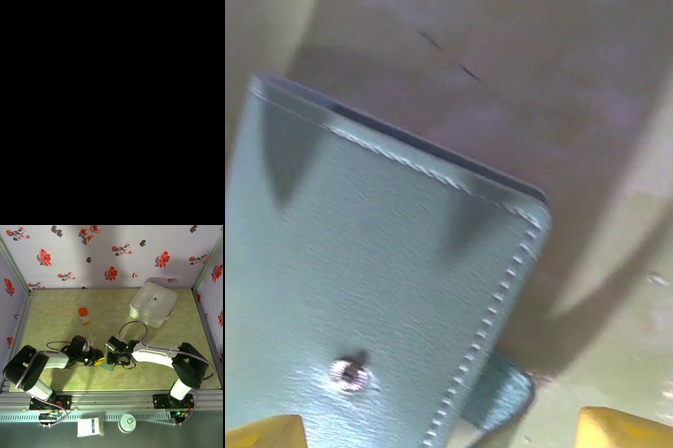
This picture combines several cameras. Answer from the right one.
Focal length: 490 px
Prompt: Determine whether the holder seen at [366, 296] is within 4.4 centimeters of the end-effector fingertips.
Response: yes

